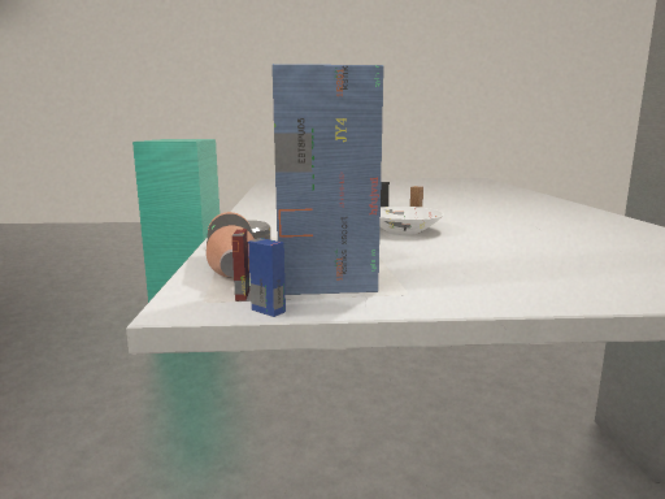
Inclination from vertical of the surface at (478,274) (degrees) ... 90
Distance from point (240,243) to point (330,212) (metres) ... 0.102
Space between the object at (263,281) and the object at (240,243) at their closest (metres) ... 0.024
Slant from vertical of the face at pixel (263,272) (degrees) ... 0
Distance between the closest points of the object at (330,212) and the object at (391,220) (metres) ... 0.219
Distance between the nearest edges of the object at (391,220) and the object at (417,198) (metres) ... 0.145
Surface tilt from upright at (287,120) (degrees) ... 0
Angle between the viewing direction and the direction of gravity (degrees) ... 76
